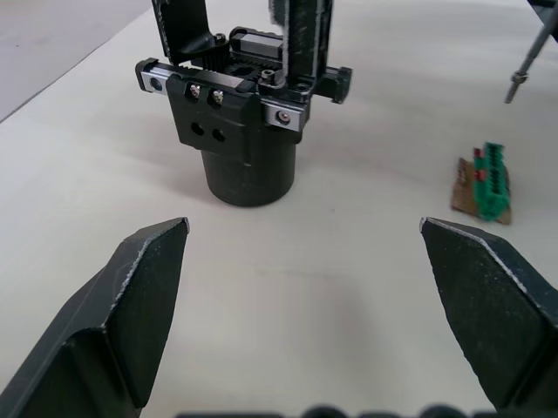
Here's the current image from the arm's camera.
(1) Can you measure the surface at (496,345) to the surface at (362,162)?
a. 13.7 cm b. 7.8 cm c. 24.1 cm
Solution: a
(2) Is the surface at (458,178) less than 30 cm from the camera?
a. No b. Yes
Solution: b
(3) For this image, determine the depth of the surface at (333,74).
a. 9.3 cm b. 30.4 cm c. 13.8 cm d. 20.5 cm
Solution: c
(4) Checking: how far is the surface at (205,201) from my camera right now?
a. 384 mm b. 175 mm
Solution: b
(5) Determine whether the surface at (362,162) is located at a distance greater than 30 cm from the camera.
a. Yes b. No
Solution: b
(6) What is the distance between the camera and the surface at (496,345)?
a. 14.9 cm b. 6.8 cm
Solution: b
